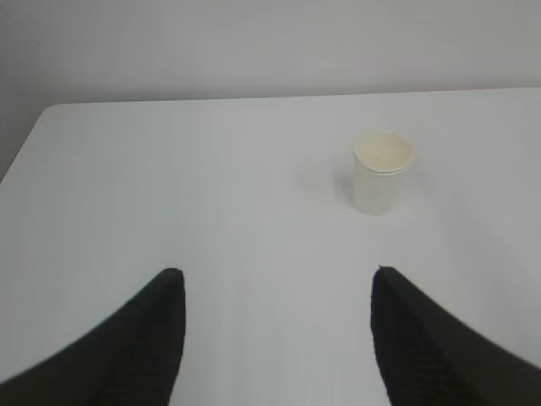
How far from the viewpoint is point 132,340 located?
3.17 inches

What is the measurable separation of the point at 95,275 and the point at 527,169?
1.914ft

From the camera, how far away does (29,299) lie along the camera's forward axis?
0.455m

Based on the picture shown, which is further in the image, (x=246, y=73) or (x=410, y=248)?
(x=246, y=73)

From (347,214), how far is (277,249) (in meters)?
0.105

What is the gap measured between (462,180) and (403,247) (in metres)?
0.153

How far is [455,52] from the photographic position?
0.704 m

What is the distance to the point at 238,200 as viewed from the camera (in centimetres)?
55.4

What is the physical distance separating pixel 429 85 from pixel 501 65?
11.9 centimetres

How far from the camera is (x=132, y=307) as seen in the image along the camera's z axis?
9.3 cm

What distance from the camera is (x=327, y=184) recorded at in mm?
574

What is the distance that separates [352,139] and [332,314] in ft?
0.980

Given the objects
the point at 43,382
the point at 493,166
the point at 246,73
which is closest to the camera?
the point at 43,382

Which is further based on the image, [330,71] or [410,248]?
[330,71]

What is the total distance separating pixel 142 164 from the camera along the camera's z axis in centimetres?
60.7

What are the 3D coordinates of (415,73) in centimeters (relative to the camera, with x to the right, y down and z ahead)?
(25.4, -20.3, 73.3)

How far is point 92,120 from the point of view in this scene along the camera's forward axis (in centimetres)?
68.7

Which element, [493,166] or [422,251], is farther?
[493,166]

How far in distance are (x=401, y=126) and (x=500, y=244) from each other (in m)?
0.242

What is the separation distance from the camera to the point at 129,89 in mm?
744

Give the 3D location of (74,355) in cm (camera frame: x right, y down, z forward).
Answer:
(-3.5, 3.0, 7.6)

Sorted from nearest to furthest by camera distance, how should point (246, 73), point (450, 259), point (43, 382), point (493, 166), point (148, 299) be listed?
point (43, 382), point (148, 299), point (450, 259), point (493, 166), point (246, 73)

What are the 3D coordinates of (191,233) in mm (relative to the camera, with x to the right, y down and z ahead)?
(-98, 55, 517)
